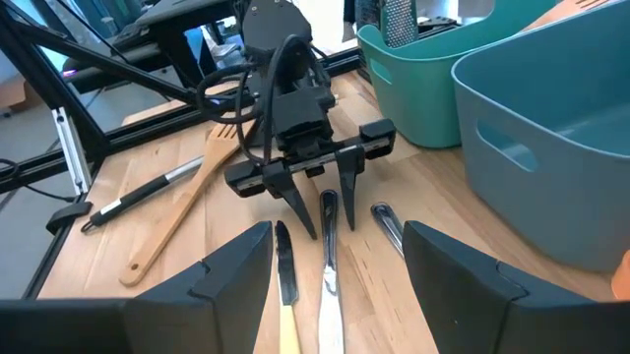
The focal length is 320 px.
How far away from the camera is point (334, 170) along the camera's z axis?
0.40 meters

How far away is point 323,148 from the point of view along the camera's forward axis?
12.69 inches

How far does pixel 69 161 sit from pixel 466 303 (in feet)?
2.03

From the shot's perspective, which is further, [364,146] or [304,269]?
[364,146]

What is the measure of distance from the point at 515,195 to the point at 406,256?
0.608 feet

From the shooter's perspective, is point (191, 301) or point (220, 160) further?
point (220, 160)

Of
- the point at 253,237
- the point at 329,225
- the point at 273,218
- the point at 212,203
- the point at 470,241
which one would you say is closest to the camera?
the point at 253,237

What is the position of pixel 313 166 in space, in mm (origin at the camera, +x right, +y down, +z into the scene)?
(2, -12, 327)

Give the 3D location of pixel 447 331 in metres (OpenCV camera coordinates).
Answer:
(0.034, 0.039, 0.080)

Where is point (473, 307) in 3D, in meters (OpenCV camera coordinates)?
(0.035, 0.028, 0.069)

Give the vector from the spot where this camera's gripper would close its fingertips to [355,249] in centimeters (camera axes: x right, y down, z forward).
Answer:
(3.1, 4.8, 19.0)

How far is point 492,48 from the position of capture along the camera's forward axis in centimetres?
28.3

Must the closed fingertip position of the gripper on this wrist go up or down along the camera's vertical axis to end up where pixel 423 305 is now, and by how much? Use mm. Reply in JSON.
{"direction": "down", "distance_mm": 18}

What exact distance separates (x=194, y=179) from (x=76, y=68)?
722mm

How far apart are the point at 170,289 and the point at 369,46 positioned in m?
0.37

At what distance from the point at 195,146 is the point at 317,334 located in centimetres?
39.6

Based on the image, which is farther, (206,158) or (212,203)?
(206,158)

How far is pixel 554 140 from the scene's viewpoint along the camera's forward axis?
181mm

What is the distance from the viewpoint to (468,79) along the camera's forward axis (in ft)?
0.94

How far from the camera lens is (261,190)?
0.35 meters

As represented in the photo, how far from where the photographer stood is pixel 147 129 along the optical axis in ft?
1.97

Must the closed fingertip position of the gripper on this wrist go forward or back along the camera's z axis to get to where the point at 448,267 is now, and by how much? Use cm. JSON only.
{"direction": "back", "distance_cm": 3.1}

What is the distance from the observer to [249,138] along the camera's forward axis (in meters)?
0.49

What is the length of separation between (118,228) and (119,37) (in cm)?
88.3

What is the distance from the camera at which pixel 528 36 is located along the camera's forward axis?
0.941 ft

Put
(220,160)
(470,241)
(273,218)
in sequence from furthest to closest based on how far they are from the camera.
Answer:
1. (220,160)
2. (273,218)
3. (470,241)

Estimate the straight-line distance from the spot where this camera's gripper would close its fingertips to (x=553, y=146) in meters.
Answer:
0.15
